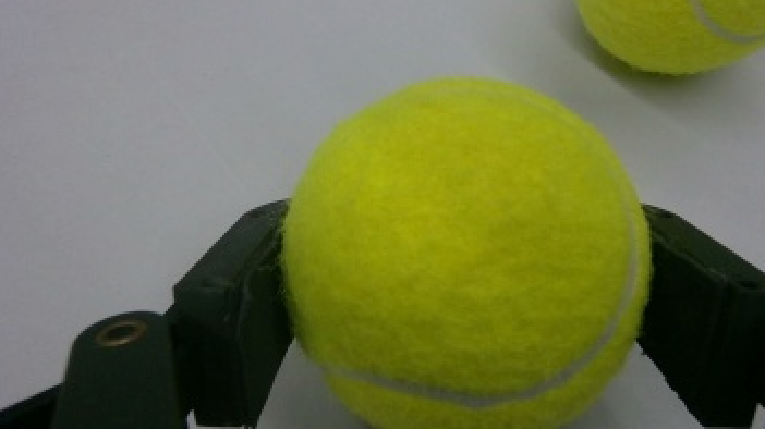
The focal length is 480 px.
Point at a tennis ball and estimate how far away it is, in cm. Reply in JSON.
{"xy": [465, 255], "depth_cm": 6.4}
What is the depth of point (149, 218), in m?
0.129
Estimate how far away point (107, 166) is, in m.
0.136
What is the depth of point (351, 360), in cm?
6.9
